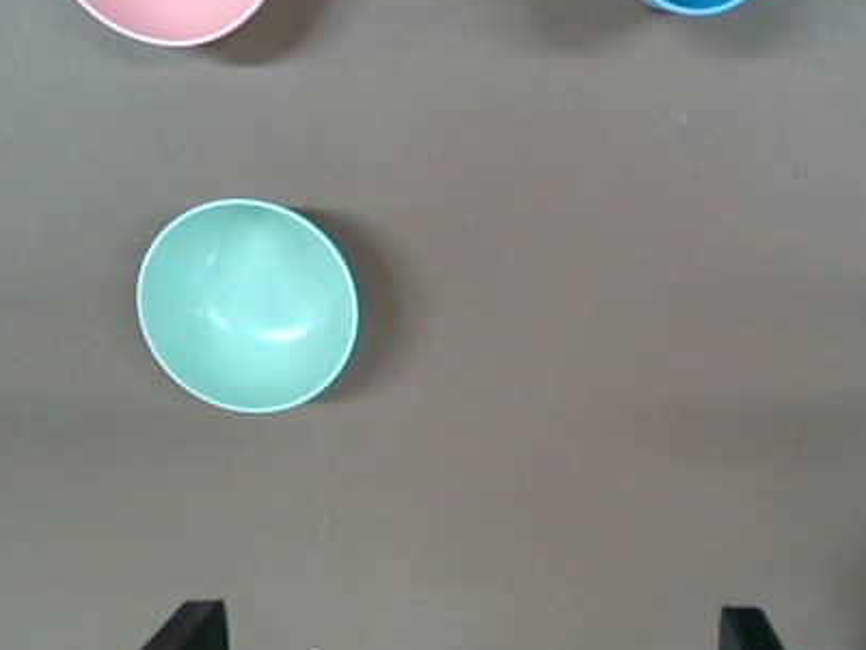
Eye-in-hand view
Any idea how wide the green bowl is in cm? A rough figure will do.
13

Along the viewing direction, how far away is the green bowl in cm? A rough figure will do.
50

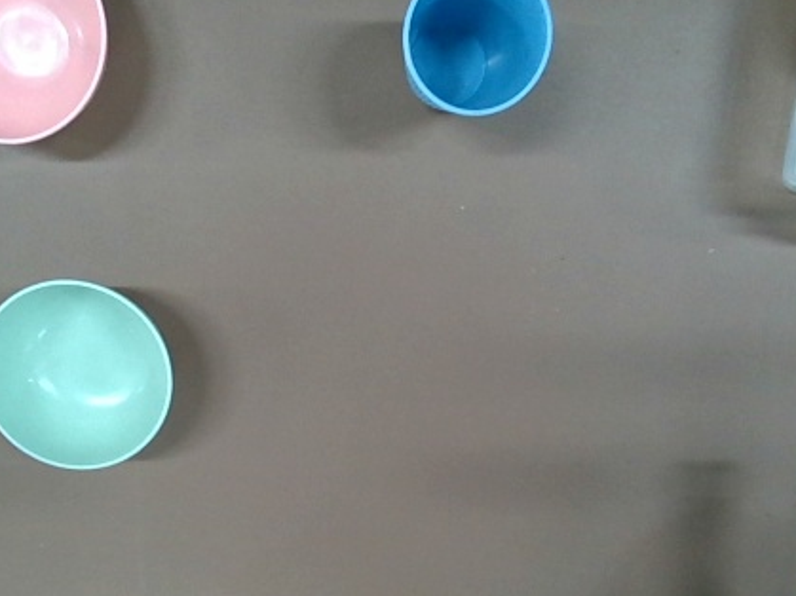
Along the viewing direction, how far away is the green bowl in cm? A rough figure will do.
49

